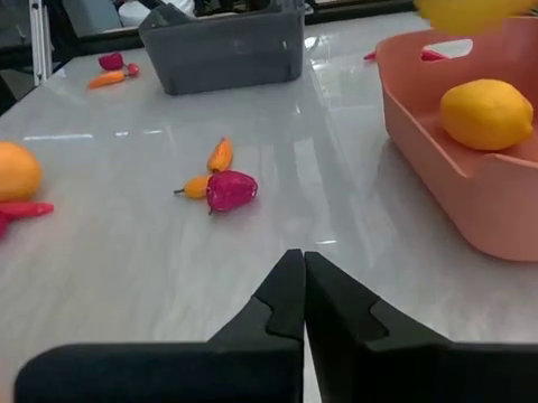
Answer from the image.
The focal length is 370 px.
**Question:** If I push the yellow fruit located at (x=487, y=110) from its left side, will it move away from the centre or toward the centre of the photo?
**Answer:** away from the centre

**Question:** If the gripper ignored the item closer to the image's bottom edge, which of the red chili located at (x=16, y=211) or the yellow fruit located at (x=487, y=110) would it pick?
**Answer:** the yellow fruit

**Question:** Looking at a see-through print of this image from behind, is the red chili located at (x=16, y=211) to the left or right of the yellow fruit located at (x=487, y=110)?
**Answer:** right

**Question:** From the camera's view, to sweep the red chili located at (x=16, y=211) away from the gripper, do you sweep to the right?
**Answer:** no

